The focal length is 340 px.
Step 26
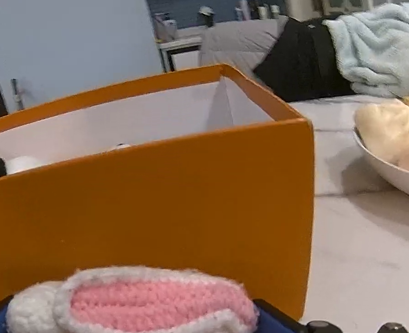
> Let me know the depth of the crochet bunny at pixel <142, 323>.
9.8 cm
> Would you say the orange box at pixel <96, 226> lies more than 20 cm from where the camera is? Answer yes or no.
No
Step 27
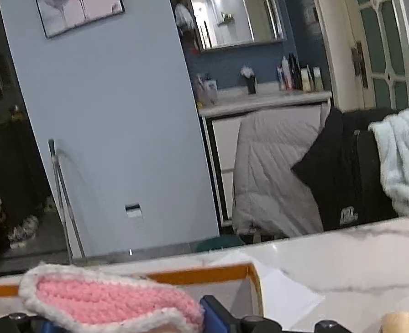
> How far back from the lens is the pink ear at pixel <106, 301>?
10.4 cm
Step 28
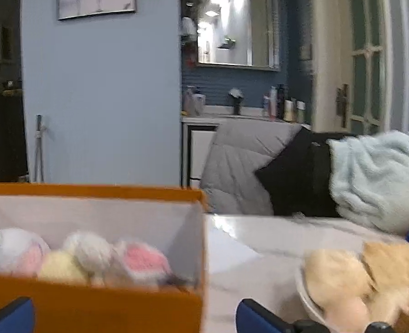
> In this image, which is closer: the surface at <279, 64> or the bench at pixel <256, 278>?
The bench at pixel <256, 278>
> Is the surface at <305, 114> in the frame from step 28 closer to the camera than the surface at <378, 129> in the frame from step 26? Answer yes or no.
No
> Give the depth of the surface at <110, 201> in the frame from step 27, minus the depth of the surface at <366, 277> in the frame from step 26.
166.5 cm
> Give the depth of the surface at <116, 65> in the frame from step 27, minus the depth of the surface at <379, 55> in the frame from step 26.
110.6 cm
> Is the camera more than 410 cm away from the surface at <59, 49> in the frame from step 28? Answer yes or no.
No
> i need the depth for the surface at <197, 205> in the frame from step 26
13.7 cm
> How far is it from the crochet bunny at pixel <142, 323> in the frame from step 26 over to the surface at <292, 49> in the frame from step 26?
81.8 cm
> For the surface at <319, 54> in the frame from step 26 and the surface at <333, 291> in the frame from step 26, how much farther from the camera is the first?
49.2 cm
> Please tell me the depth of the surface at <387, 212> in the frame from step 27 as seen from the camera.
61.2 cm
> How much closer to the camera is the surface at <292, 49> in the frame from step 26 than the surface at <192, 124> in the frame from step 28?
118.0 cm
